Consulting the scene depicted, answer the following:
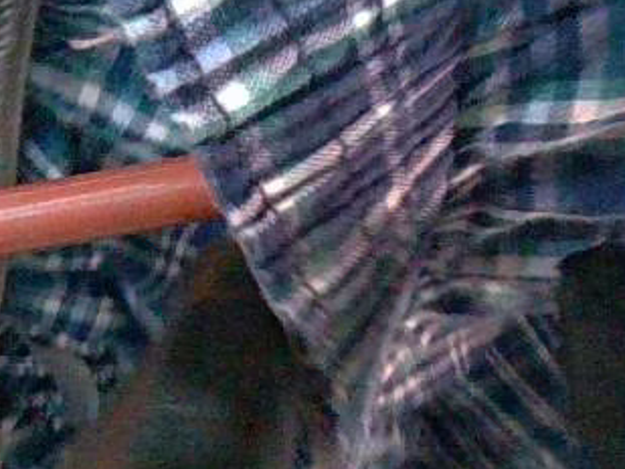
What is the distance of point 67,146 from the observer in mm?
107

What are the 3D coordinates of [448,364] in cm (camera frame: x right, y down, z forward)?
(1.8, 1.8, 11.1)

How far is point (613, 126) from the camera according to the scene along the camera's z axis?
0.273 ft

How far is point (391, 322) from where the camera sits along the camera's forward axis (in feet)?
0.298

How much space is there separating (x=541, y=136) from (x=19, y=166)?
6.7 centimetres

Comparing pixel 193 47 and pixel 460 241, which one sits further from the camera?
pixel 460 241

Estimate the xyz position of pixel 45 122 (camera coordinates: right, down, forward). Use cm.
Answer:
(-3.4, -1.4, 10.7)

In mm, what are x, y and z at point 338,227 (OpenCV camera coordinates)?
(3, -1, 79)

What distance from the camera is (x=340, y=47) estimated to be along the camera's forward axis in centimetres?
7.2

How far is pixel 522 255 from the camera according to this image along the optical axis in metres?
0.095

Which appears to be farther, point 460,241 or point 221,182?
point 460,241

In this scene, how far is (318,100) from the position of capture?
0.073m

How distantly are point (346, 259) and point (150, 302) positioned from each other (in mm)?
52

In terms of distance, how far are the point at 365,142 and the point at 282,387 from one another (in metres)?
0.024

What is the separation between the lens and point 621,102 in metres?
0.080

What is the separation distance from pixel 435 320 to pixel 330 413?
0.71 inches

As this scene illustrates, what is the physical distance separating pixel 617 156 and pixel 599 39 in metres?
0.015

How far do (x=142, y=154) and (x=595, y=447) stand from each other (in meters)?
0.062

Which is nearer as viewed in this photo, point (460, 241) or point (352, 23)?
point (352, 23)

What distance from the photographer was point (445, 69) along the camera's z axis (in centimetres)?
7.9

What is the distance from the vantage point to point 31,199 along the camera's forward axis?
8.7 cm
